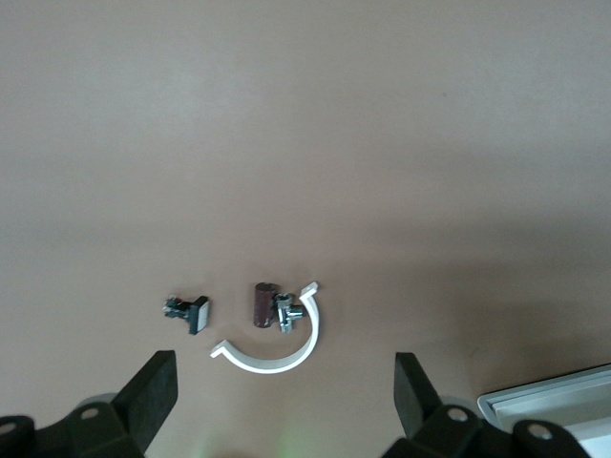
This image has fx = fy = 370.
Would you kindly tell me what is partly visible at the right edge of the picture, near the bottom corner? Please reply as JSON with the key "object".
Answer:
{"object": "white tray or shallow container with a raised rim"}
How far does the hand need to go straight ahead to be even with the C-shaped white clip seen at [271, 365] in millimetres? Return JSON.
Answer:
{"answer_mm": 396}
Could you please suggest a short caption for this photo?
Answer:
Small parts on a beige surface
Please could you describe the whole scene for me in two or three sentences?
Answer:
A few small items lie on a plain beige surface: a curved white piece, a dark brown cylinder, a silvery metal fitting and a small black part with metal attached. Two black gripper fingers reach in from the bottom edge, and part of a pale container shows at the lower right. Most of the surface is empty, with soft shadows on the right side.
